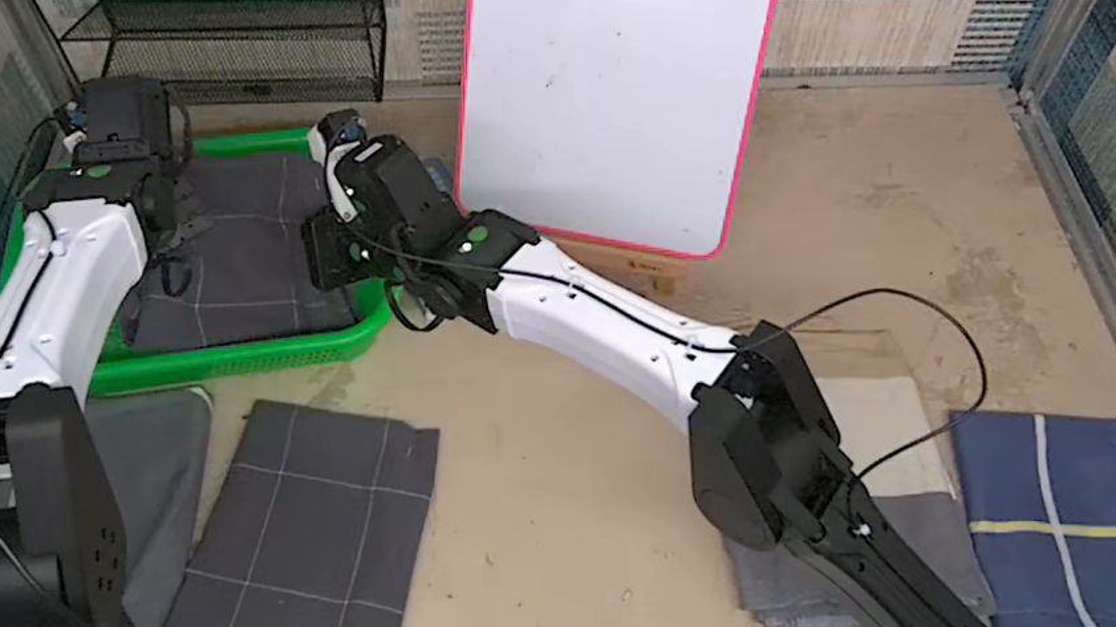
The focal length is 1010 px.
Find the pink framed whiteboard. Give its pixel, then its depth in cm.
(660, 61), 95.4 cm
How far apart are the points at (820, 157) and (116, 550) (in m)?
0.887
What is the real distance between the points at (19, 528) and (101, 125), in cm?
32.5
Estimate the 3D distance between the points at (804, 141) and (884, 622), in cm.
64.0
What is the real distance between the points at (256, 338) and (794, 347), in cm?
50.7
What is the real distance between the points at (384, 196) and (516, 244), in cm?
10.6
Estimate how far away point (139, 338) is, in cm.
88.5
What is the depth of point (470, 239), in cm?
75.1
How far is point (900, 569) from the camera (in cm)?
66.0
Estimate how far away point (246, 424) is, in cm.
94.7
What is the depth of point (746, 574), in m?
0.839
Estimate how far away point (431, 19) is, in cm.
119.0
